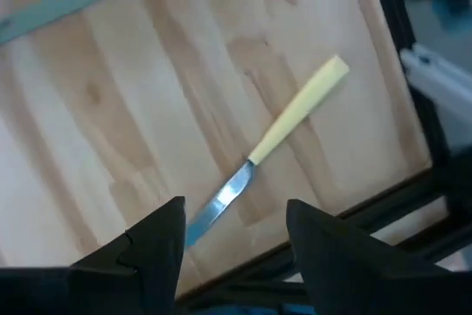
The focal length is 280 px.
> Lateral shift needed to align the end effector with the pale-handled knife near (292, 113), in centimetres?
right 5.7 centimetres
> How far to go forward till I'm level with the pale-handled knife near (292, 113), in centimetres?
14.0 centimetres
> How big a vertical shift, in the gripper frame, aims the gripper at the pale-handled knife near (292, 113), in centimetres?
up 1.1 centimetres
